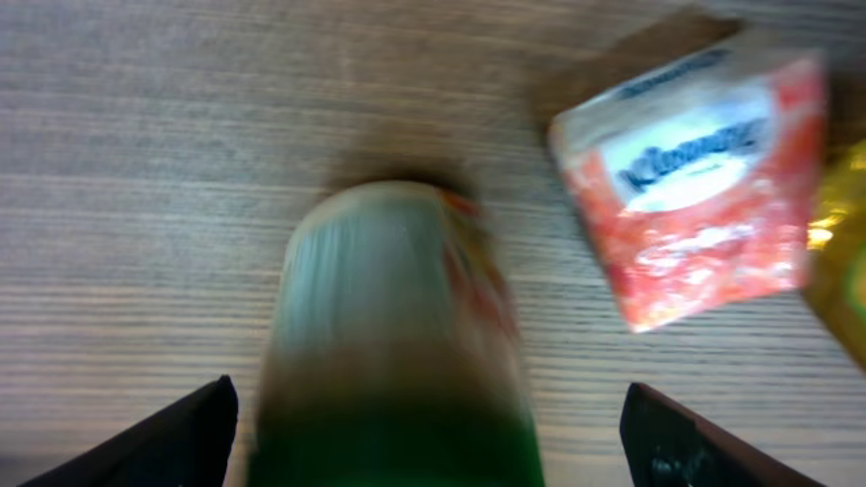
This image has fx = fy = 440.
How much left-right adjustment before the fingers are lined up with the green-lidded jar at (393, 256) in centimetres? Tell me briefly. Answer: From here, 0.8 centimeters left.
In the end effector's frame, what displacement reaches the packet at (686, 150) in centimetres? Tell me briefly. Answer: Approximately 5.8 centimeters right, 4.9 centimeters up and 2.6 centimeters forward.
How far should I advance the hand so its fingertips are level with the green-lidded jar at (393, 256) in centimetres? Tell me briefly. Answer: 1.9 centimeters or so.
